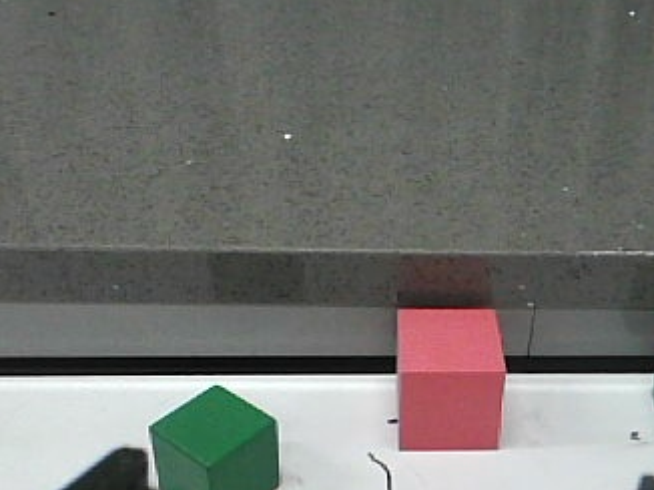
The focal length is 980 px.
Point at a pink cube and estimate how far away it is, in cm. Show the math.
Pixel: (448, 346)
Edge pixels: (451, 310), (451, 448)
Span in the image = 448 - 310 = 138 px
Actual span: about 8.1 cm
Distance = focal length * actual span / span in the image = 980 * 8.1 / 138 = 57.5 cm
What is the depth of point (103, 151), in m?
0.668
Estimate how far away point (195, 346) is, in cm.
62.1
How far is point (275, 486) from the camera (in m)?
0.544
